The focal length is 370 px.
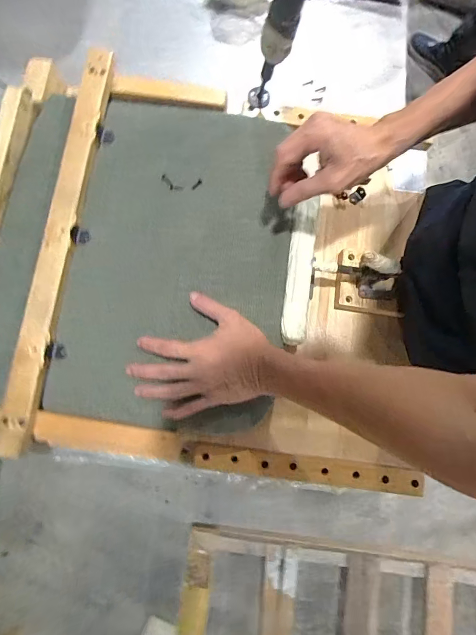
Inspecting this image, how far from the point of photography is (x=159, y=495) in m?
1.166

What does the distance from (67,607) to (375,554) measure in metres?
0.926

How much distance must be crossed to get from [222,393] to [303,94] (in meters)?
0.506

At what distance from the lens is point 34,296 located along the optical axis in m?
0.438

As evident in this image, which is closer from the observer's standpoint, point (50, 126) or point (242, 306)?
point (242, 306)

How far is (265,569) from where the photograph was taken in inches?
40.92

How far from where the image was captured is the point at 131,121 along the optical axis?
19.98 inches

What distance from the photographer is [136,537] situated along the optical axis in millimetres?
1137

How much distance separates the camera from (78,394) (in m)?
0.443

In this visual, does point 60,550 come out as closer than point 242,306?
No

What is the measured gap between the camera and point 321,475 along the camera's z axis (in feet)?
1.546

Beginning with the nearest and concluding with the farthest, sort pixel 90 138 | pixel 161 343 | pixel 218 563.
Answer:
pixel 161 343, pixel 90 138, pixel 218 563

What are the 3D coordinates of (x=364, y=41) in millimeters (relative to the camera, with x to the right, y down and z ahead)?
(221, -483, 640)

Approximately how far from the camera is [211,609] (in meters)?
1.117

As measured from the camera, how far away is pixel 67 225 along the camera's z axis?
1.513 feet

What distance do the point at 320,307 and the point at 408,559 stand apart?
100.2cm

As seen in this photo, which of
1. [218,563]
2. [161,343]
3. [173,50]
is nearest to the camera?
[161,343]

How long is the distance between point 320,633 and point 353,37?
60.34 inches

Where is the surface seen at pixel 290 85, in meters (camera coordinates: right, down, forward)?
(0.085, -0.377, 0.596)

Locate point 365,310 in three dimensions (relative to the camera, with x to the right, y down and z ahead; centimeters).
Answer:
(18.0, -1.0, 52.0)

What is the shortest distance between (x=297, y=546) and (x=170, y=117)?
1137 millimetres

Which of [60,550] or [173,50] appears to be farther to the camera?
[60,550]

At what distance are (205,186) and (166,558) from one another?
112.9 centimetres
